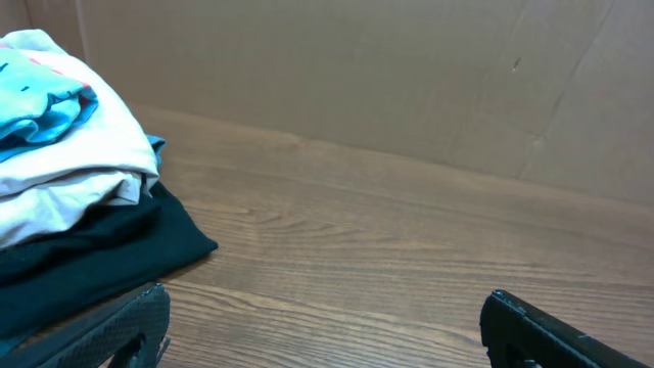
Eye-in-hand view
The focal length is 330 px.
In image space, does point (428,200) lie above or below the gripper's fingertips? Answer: above
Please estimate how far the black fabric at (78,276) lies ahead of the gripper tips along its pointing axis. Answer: 0.117 metres
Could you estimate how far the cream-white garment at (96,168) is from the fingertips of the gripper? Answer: 0.238 metres
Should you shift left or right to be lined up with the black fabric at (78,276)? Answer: left
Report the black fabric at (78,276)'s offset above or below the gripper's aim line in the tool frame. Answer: down 0.096 metres
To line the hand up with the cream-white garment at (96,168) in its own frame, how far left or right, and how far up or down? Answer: left 0.175 metres, down 0.026 metres
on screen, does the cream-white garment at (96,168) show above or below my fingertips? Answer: above
